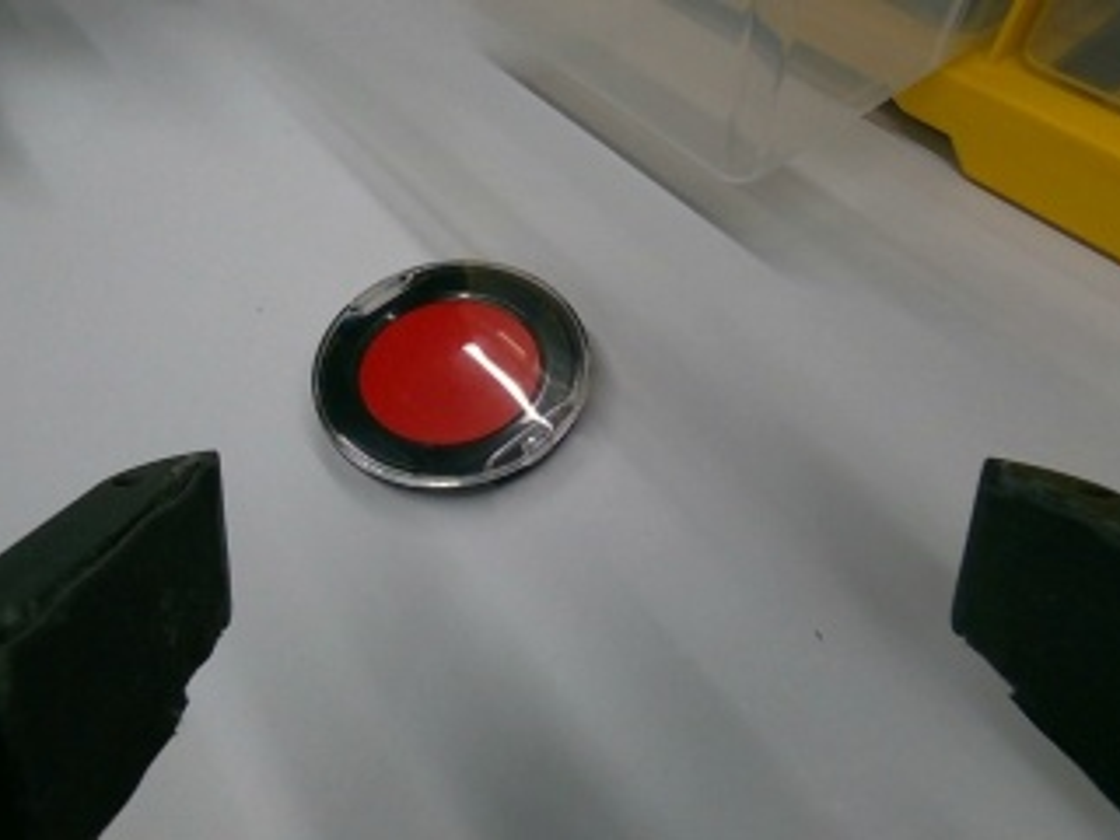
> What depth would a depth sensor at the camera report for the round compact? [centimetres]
17.1 centimeters
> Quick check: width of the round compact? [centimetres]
6.0 centimeters
